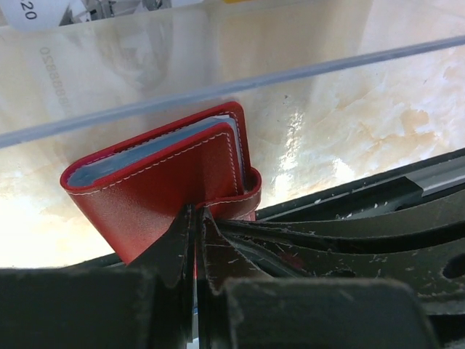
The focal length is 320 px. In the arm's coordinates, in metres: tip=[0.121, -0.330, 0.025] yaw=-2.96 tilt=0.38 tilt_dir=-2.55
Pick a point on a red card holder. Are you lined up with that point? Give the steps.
Red card holder: at (192, 174)
Spot straight below the gripper: (181, 189)
Error right in the image ≈ -0.001 m
Error up in the image ≈ 0.025 m
Image right, in the arm's axes = (cos(yaw), sin(yaw)) = (cos(-2.96), sin(-2.96)) = (-0.984, -0.181)
Image up, in the arm's axes = (-sin(yaw), cos(yaw)) = (0.181, -0.984)
Move = error right × image right + error up × image up = -0.001 × (-0.984, -0.181) + 0.025 × (0.181, -0.984) = (0.006, -0.024) m
Goal = tip + move = (0.121, -0.330) + (0.006, -0.024) = (0.127, -0.354) m
Distance to move = √(0.006² + (-0.024)²) = 0.025 m
Lined up (within 0.02 m)? 0.025 ≥ 0.02, so no
